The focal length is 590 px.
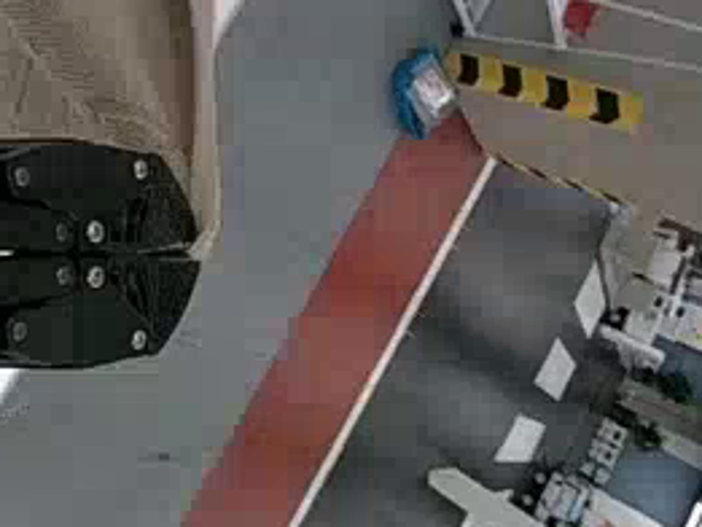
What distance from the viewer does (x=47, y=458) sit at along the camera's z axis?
1.60 metres

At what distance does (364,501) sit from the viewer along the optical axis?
3.62 metres

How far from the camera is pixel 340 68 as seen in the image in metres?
1.89

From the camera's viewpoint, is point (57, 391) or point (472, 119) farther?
point (472, 119)

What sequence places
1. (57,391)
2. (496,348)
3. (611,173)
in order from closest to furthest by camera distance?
1. (57,391)
2. (611,173)
3. (496,348)

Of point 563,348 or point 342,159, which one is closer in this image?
point 342,159

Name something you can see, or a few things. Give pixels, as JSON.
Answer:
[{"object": "towel", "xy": [71, 38]}]

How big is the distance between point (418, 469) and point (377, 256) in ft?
7.29

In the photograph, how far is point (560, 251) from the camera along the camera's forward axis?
194.59 inches

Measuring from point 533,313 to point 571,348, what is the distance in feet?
7.51

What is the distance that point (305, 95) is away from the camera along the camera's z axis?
5.950ft

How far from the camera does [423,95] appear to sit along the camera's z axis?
212.1 centimetres

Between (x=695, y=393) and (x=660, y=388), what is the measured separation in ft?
2.21

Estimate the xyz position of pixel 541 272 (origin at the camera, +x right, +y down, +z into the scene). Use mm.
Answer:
(1586, 78, 4736)

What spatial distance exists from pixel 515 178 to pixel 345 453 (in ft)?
6.12

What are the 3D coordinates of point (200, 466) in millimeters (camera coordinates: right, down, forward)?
(-531, 723, 2135)

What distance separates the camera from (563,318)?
6073 mm

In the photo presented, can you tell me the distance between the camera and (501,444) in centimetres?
601.5
